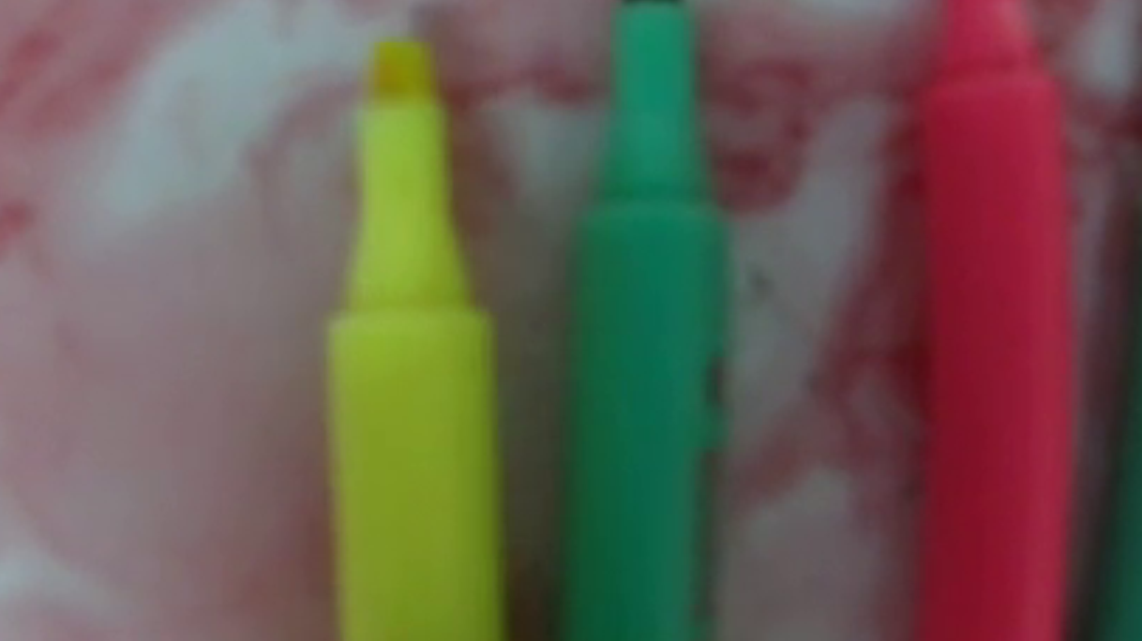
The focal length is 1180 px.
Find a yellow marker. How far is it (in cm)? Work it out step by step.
Pixel: (409, 344)
Endpoints: (339, 552), (502, 543)
Apparent size = sqrt((502 - 339)^2 + (552 - 543)^2) = 163 px
True size ≈ 1.5 cm
Distance from the camera = focal length * true size / apparent size = 1180 * 1.5 / 163 = 10.9 cm
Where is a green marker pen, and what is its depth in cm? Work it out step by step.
Pixel: (651, 296)
Endpoints: (573, 318), (727, 324)
Apparent size = sqrt((727 - 573)^2 + (324 - 318)^2) = 154 px
True size ≈ 1.4 cm
Distance from the camera = focal length * true size / apparent size = 1180 * 1.4 / 154 = 10.7 cm
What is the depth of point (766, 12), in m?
0.118
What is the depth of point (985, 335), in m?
0.101
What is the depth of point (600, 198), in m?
0.109
